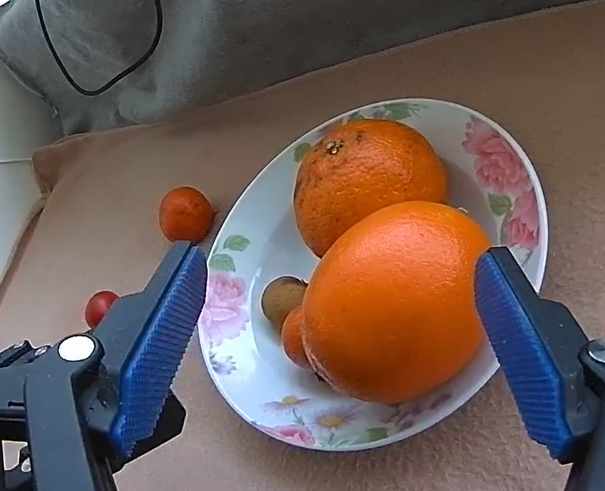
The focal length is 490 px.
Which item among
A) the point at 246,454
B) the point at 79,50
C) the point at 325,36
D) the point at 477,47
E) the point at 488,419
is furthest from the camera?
the point at 79,50

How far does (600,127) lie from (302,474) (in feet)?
0.699

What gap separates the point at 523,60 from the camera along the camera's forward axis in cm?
23.5

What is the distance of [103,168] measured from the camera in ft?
1.641

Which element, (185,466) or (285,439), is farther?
(185,466)

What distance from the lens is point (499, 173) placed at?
0.199 metres

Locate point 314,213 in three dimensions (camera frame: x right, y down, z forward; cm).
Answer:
(0.5, -1.4, 21.1)

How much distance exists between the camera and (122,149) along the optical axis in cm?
49.1

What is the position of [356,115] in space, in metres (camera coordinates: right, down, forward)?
(0.030, -0.072, 0.264)

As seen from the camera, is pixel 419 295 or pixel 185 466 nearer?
pixel 419 295

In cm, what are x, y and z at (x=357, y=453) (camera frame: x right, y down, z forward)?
(2.2, 9.4, 20.3)

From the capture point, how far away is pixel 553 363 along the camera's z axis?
72 millimetres

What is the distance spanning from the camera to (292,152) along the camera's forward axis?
0.926 ft

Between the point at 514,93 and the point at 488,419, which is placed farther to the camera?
the point at 514,93

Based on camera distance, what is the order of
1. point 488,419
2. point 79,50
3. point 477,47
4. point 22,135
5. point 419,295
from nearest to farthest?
point 419,295 → point 488,419 → point 477,47 → point 79,50 → point 22,135

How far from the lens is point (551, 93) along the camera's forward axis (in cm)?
21.9

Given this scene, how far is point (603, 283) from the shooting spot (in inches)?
6.73

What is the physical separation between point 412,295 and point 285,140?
0.707ft

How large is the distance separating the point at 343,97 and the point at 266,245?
0.114m

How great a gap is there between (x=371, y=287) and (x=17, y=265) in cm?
52.1

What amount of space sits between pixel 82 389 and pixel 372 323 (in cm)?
9.4

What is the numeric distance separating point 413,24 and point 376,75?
42 mm

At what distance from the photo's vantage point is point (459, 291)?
5.80 inches
